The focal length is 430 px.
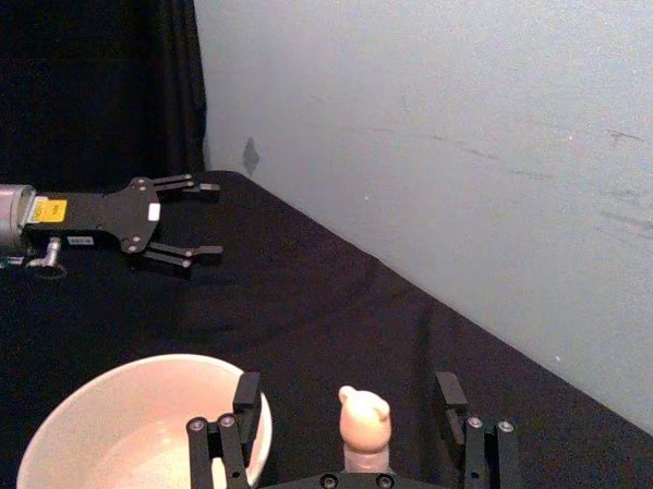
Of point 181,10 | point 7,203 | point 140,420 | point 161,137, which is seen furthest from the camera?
point 161,137

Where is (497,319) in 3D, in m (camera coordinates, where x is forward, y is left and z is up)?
(0.454, -0.182, -0.080)

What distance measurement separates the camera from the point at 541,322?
0.414 metres

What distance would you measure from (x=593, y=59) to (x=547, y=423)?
0.292m

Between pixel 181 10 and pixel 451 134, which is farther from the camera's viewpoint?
pixel 181 10

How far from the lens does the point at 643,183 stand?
317 millimetres

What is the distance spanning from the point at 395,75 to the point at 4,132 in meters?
0.746

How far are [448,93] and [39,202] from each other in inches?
15.17

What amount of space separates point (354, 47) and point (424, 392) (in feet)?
1.335

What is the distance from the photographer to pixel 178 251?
0.345m

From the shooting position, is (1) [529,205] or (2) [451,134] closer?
(1) [529,205]

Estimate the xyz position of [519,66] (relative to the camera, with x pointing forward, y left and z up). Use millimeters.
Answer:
(371, -167, 154)

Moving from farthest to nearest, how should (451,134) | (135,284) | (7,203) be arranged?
(135,284)
(451,134)
(7,203)

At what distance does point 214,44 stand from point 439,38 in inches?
22.06

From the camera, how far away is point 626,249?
13.29 inches

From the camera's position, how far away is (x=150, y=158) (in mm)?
975

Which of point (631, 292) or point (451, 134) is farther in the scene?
point (451, 134)

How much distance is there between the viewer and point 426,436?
1.133 ft

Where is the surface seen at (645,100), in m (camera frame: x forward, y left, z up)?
(0.304, -0.227, 0.103)

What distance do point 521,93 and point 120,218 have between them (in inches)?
14.10

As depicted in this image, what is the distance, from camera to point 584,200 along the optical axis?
355mm

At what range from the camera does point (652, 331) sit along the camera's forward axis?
336mm

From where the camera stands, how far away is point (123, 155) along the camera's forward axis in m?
0.937
